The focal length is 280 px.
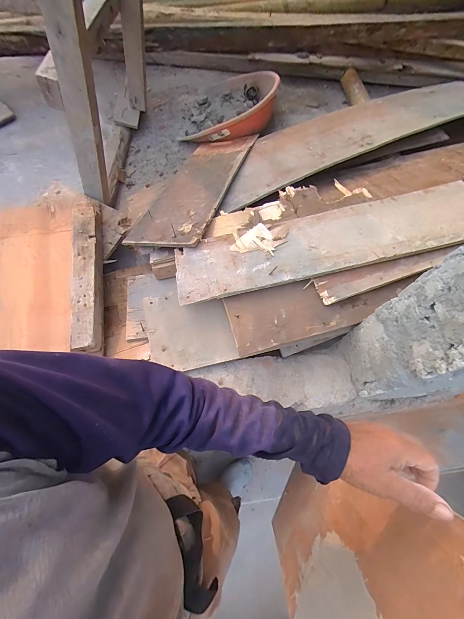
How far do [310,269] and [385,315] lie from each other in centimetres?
19.3

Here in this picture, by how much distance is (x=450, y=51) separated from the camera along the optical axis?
1.234 m

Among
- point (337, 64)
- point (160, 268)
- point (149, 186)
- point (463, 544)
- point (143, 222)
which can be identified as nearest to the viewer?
point (463, 544)

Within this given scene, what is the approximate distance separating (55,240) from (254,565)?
65.02 inches

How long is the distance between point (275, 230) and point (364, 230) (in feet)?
0.723

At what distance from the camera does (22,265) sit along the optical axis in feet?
2.599

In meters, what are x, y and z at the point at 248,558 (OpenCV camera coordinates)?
(0.083, 1.212, 1.368)

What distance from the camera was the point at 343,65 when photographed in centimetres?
133.7

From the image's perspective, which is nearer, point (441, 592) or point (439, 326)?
point (441, 592)

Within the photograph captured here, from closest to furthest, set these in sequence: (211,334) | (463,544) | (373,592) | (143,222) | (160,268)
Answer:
(463,544), (373,592), (211,334), (160,268), (143,222)

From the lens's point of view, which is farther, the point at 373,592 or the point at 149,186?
the point at 149,186

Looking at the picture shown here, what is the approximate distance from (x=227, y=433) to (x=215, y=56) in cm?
162.2

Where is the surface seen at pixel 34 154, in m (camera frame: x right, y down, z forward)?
(-0.809, -0.635, 1.149)

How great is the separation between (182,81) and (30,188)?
3.282 ft

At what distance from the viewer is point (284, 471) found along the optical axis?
1.212 m

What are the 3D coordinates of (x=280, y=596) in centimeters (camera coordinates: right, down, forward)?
(21.8, 129.4, 126.8)

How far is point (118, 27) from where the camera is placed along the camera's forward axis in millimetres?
1020

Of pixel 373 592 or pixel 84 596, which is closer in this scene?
pixel 84 596

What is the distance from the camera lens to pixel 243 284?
2.179 feet

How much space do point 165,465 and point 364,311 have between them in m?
0.544

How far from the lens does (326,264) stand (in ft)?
2.192

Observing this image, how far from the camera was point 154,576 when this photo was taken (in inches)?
11.55

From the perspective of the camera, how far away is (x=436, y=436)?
4.447ft
